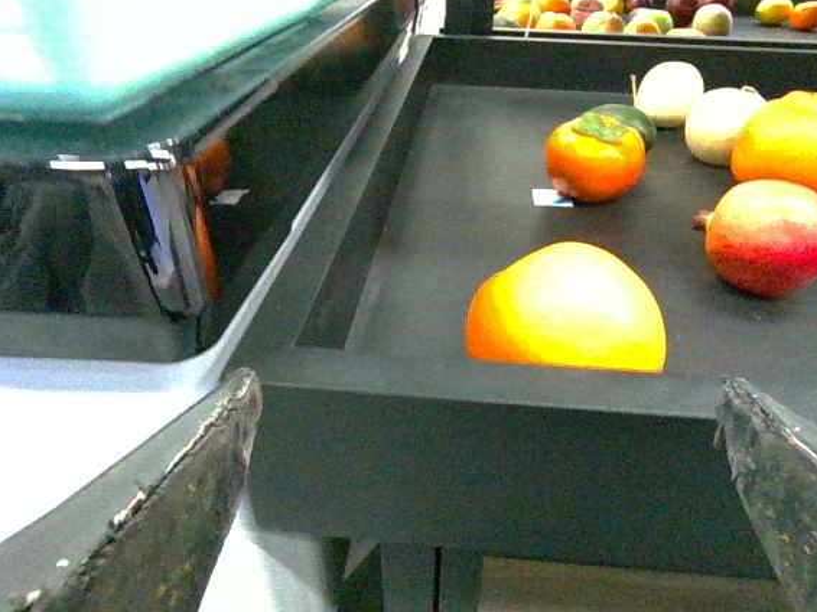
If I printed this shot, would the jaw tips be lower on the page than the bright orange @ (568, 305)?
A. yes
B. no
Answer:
A
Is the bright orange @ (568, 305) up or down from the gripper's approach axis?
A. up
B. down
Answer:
B
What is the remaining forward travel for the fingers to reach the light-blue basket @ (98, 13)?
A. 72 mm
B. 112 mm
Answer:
B
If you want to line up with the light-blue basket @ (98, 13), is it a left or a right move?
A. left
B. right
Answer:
A
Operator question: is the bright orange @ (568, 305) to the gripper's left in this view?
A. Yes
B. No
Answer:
B
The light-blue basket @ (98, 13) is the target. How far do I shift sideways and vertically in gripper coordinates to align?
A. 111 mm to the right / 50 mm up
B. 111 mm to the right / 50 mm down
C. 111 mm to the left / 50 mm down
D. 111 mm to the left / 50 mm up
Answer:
D
